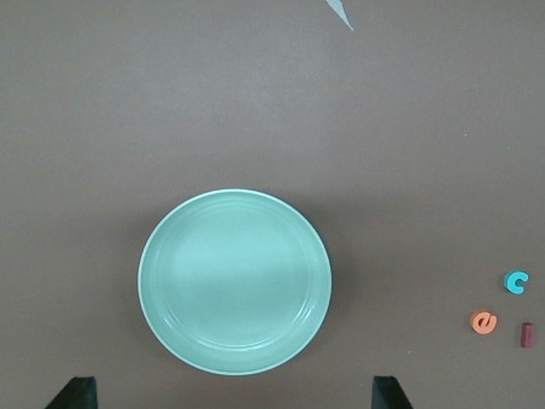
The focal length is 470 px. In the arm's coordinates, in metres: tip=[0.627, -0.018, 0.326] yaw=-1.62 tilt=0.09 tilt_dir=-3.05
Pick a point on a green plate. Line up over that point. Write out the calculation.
Green plate: at (235, 272)
Where the gripper would land: (251, 214)
Offset right in the picture: about -0.018 m
Offset up in the picture: about -0.063 m
Picture right, in the arm's axes = (cos(yaw), sin(yaw)) = (cos(-1.62), sin(-1.62)) = (-0.049, -0.999)
Picture up, in the arm's axes = (-sin(yaw), cos(yaw)) = (0.999, -0.049)
Move = offset right * picture right + offset up * picture up = -0.018 * (-0.049, -0.999) + (-0.063) * (0.999, -0.049) = (-0.062, 0.021) m
New position = tip + move = (0.627, -0.018) + (-0.062, 0.021) = (0.565, 0.003) m
Length of the move = sqrt((-0.062)^2 + 0.021^2) = 0.065 m
Lined up already (within 0.02 m)? 0.065 >= 0.02, so no
